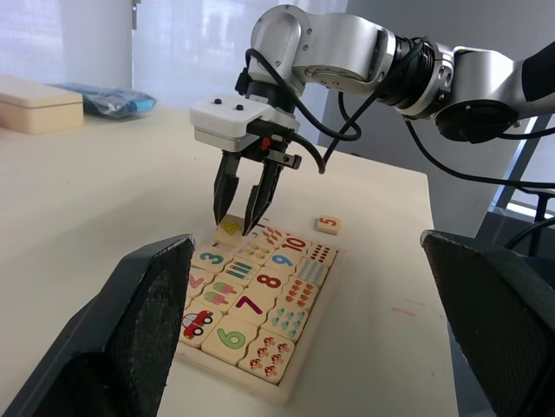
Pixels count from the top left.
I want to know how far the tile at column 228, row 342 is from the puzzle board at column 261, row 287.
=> The distance is about 6.6 centimeters.
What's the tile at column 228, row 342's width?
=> I'd estimate 2.6 centimeters.
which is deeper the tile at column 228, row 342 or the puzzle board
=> The puzzle board is further away.
